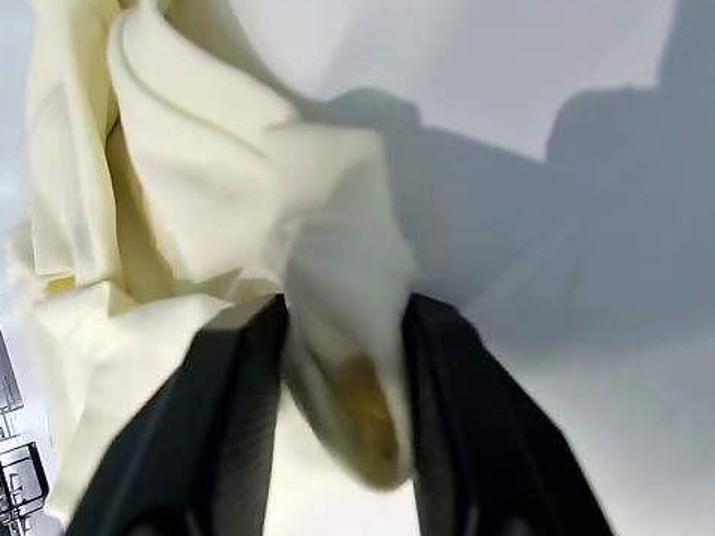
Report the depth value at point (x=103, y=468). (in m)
0.06 metres.

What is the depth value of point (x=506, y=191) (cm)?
8 centimetres.

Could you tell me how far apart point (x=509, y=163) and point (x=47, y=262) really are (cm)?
20 centimetres.

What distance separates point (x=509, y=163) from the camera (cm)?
8 centimetres.

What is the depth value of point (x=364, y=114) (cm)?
10 centimetres.

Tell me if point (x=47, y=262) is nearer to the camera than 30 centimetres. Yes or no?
Yes.

